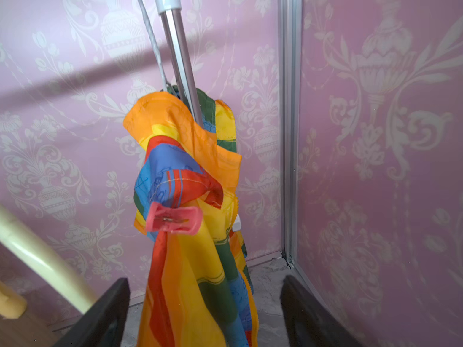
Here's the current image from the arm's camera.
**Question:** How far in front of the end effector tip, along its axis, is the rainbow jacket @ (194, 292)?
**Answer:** 1.0 inches

